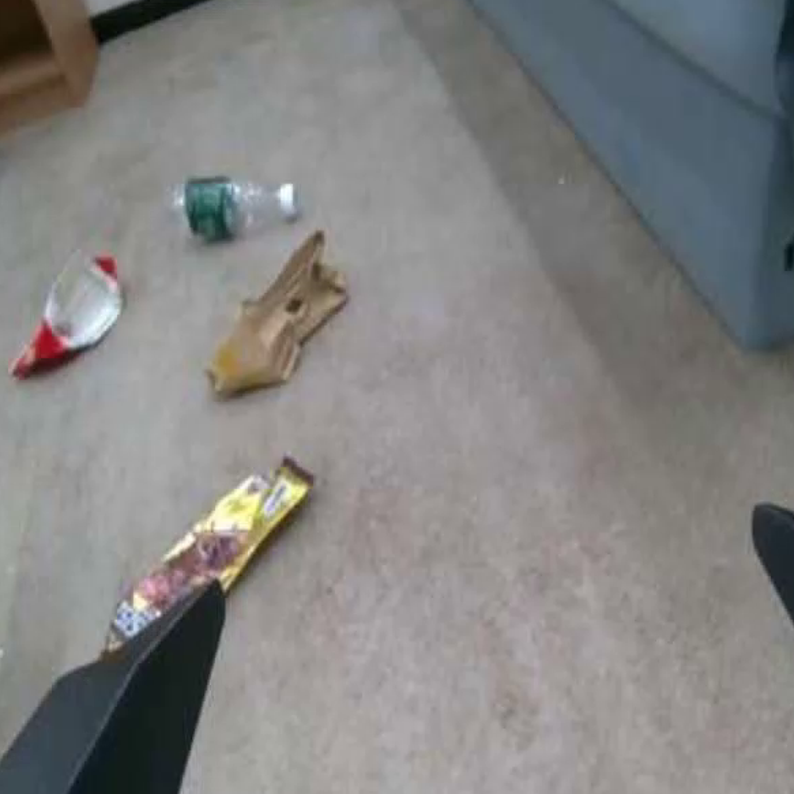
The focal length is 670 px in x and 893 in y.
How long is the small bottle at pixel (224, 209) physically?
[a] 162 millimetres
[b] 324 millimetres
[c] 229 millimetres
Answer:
a
